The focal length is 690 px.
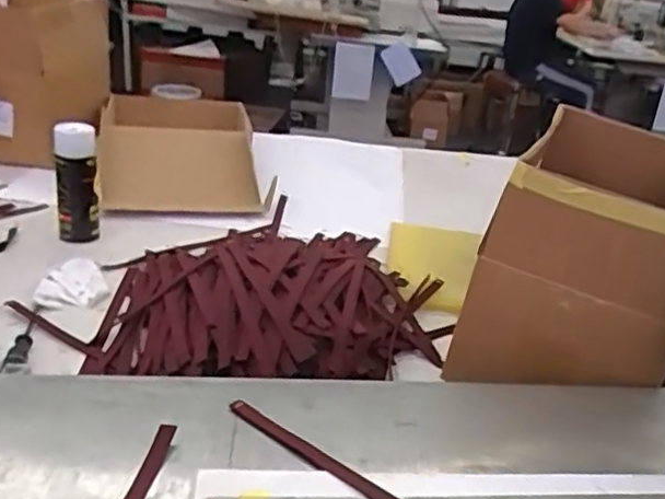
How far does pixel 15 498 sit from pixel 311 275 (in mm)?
541

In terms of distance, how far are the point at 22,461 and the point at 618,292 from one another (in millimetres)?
635

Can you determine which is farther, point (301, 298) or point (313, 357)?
point (301, 298)

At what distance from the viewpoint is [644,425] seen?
2.336 ft

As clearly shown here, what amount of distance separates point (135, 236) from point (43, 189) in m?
0.272

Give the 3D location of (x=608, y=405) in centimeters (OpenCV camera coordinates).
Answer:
(30.7, 17.3, 73.9)

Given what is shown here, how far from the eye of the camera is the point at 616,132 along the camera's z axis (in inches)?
40.18

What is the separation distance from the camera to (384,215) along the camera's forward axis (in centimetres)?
187.9

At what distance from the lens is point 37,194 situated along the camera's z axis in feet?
4.553

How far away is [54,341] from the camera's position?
0.947m

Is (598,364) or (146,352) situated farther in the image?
(146,352)

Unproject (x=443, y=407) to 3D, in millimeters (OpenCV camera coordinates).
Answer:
(117, 166, 713)

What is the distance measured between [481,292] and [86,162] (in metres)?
0.683

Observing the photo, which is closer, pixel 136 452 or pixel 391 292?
pixel 136 452

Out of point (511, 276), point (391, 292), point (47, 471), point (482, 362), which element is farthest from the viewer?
point (391, 292)

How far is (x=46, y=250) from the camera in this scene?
1.194m

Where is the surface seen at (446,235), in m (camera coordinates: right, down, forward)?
(0.226, -0.027, 1.343)

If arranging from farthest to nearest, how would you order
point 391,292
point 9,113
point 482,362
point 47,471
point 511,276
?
point 9,113 → point 391,292 → point 482,362 → point 511,276 → point 47,471

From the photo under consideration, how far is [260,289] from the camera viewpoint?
96.1cm

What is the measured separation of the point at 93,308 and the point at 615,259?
0.721 m

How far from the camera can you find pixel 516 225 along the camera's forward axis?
0.788 m

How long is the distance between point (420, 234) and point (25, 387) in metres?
0.814

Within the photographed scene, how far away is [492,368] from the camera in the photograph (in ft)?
2.953
